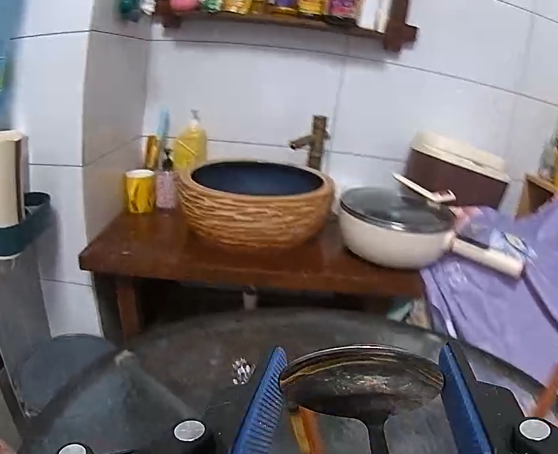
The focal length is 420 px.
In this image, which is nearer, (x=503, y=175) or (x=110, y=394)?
(x=110, y=394)

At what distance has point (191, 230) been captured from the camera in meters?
1.041

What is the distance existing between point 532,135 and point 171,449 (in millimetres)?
1469

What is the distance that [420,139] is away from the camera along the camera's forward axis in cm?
108.9

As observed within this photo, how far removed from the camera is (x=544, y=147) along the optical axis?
1.209 meters

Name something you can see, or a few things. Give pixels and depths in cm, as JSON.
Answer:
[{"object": "wooden counter", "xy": [204, 260], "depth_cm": 90.1}, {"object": "tap", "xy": [315, 138], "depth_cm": 114.4}, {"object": "woven-look basin", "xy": [258, 206], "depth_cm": 86.1}, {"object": "lidded white pan", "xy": [399, 230], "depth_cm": 85.2}]

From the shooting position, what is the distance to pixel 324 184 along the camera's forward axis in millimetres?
1029

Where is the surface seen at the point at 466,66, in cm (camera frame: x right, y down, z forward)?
(56.5, -51.4, 113.5)

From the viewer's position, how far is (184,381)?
0.547m

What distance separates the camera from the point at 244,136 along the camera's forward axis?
1236 mm

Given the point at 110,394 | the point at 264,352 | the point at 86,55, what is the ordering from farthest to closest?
1. the point at 86,55
2. the point at 264,352
3. the point at 110,394

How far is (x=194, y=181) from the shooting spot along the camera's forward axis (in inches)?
36.86

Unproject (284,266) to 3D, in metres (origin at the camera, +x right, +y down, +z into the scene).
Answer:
(0.011, 0.085, 0.897)

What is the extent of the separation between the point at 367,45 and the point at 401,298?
29.15 inches

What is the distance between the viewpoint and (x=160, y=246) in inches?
37.50

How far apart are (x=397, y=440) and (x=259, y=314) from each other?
0.338 m

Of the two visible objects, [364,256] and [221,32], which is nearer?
[364,256]

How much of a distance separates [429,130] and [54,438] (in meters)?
1.233
